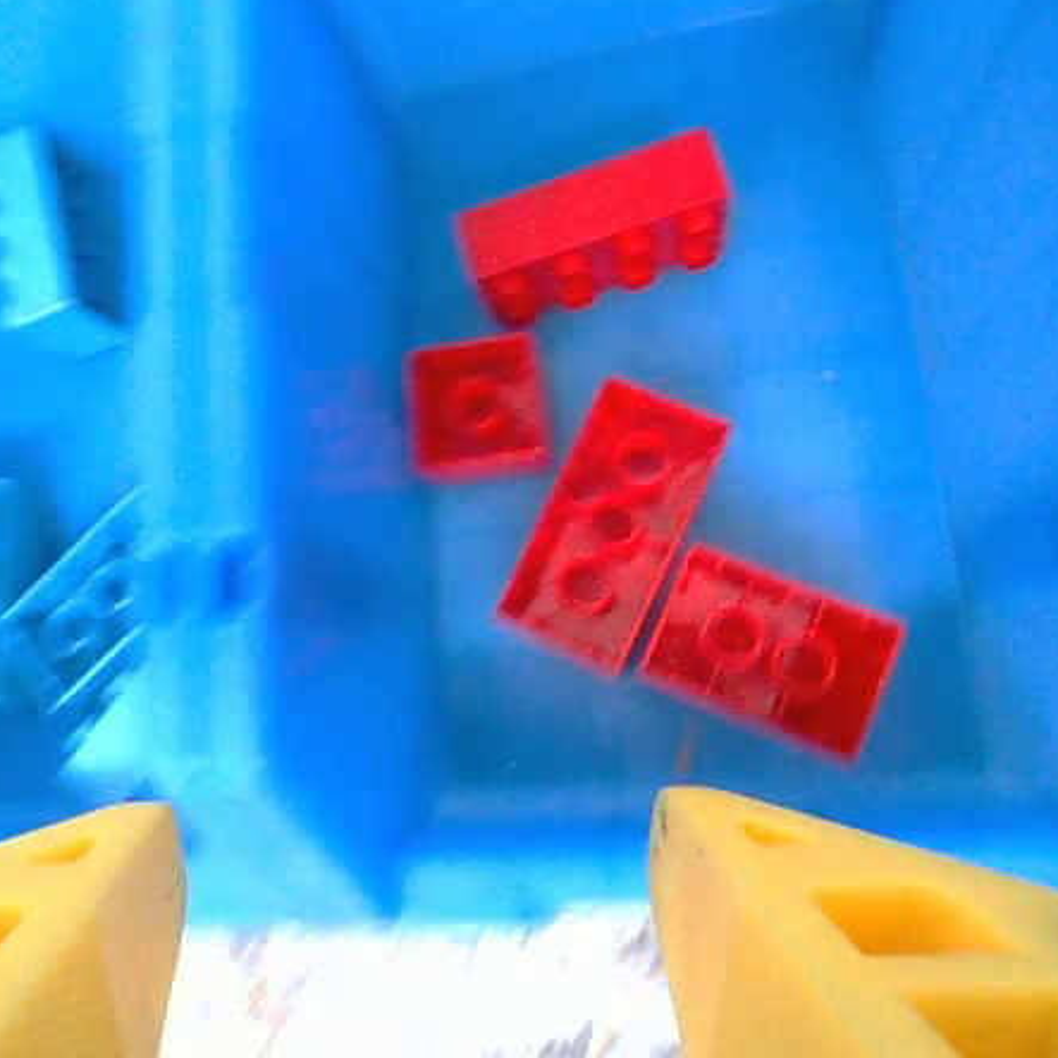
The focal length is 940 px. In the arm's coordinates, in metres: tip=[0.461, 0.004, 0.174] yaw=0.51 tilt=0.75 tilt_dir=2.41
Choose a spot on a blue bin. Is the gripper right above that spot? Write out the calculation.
Blue bin: at (923, 330)
Going straight down, the gripper lands at: (584, 773)
Gap right in the picture ~ 0.089 m
Gap up in the picture ~ 0.102 m
Picture right, in the arm's axes = (cos(yaw), sin(yaw)) = (cos(0.51), sin(0.51)) = (0.873, 0.488)
Picture up, in the arm's axes = (-sin(yaw), cos(yaw)) = (-0.488, 0.873)
Move = gap right * picture right + gap up * picture up = 0.089 * (0.873, 0.488) + 0.102 * (-0.488, 0.873) = (0.028, 0.132) m
New position = tip + move = (0.461, 0.004) + (0.028, 0.132) = (0.489, 0.136) m
Length of the move = sqrt(0.028**2 + 0.132**2) = 0.135 m
Lined up (within 0.02 m)? 0.135 >= 0.02, so no
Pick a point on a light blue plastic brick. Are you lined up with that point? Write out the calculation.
Light blue plastic brick: at (37, 247)
Going straight down, the gripper lands at: (584, 773)
Gap right in the picture ~ -0.144 m
Gap up in the picture ~ 0.149 m
Picture right, in the arm's axes = (cos(yaw), sin(yaw)) = (cos(0.51), sin(0.51)) = (0.873, 0.488)
Picture up, in the arm's axes = (-sin(yaw), cos(yaw)) = (-0.488, 0.873)
Move = gap right * picture right + gap up * picture up = -0.144 * (0.873, 0.488) + 0.149 * (-0.488, 0.873) = (-0.198, 0.060) m
New position = tip + move = (0.461, 0.004) + (-0.198, 0.060) = (0.263, 0.064) m
Length of the move = sqrt((-0.198)**2 + 0.060**2) = 0.207 m
Lined up (within 0.02 m)? 0.207 >= 0.02, so no
